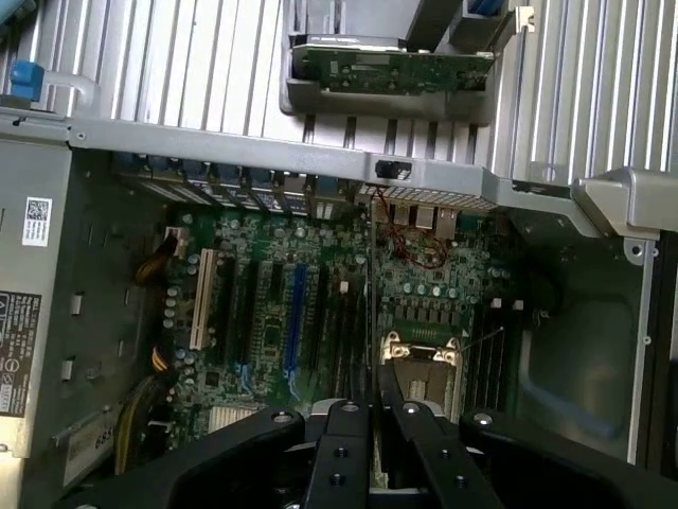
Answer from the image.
- depth gap the spot at x=440, y=391 vs the spot at x=208, y=189: 9cm.
- which farther the spot at x=570, y=420 or the spot at x=493, y=318: The spot at x=493, y=318.
- proximity winner the spot at x=293, y=433 vs the spot at x=516, y=334: The spot at x=293, y=433.
